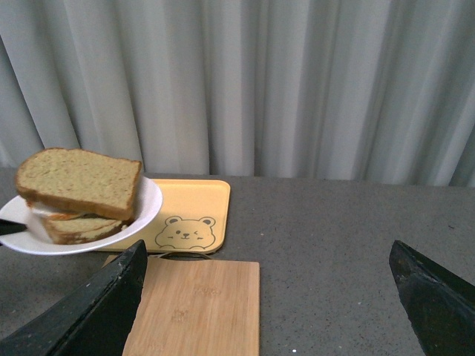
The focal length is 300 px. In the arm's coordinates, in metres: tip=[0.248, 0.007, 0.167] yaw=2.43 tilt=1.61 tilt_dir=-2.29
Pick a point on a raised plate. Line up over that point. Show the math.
Raised plate: at (145, 211)
Spot straight below the gripper: below the picture
Gap right in the picture ≈ -0.141 m
Gap up in the picture ≈ 0.264 m
Picture right, in the arm's axes = (cos(yaw), sin(yaw)) = (cos(2.43), sin(2.43)) = (-0.757, 0.653)
Picture up, in the arm's axes = (-sin(yaw), cos(yaw)) = (-0.653, -0.757)
Move = gap right × picture right + gap up × picture up = -0.141 × (-0.757, 0.653) + 0.264 × (-0.653, -0.757) = (-0.066, -0.292) m
Goal = tip + move = (0.248, 0.007) + (-0.066, -0.292) = (0.182, -0.285) m
Distance to move = √((-0.066)² + (-0.292)²) = 0.299 m
Lined up before the move (within 0.02 m)? 0.299 ≥ 0.02, so no
